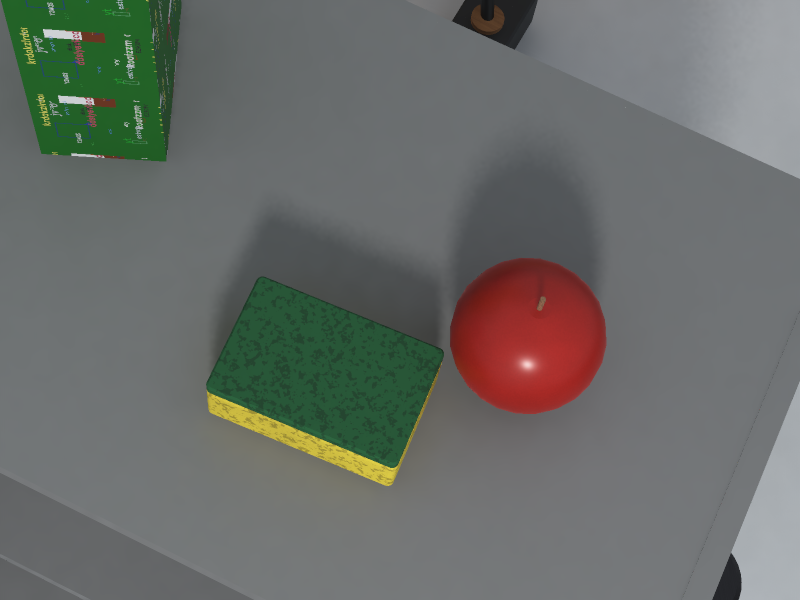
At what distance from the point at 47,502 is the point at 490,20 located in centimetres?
58.9

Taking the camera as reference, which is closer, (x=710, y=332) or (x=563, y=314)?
(x=563, y=314)

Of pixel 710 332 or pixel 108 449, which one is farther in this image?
pixel 710 332

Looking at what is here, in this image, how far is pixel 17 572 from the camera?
3.800ft

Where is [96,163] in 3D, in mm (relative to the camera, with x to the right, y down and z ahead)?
(-147, -66, 780)

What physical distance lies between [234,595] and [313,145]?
290 millimetres

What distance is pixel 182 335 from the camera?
74.9 cm

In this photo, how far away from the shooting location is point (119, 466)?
2.368ft

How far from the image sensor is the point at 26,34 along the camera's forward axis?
0.680 metres

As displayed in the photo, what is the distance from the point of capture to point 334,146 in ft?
2.605

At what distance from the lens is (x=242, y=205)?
777 mm

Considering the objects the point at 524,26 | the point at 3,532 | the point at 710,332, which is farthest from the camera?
the point at 524,26

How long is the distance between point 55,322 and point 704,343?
30.7 centimetres

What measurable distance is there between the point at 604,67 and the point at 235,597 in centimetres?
64.2

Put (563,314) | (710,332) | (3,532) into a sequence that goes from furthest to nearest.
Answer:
1. (3,532)
2. (710,332)
3. (563,314)

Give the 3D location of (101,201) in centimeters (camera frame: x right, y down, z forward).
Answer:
(-14.4, -4.7, 77.2)

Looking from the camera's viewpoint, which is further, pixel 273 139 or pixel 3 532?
pixel 3 532

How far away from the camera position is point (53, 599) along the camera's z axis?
1153mm

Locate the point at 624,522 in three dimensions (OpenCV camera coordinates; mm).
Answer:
(102, 101, 731)

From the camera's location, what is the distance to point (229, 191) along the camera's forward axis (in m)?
0.780

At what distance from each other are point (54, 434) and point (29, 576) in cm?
46.8

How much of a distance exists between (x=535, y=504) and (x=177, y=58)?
28.6cm

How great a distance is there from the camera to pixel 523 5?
1341 mm
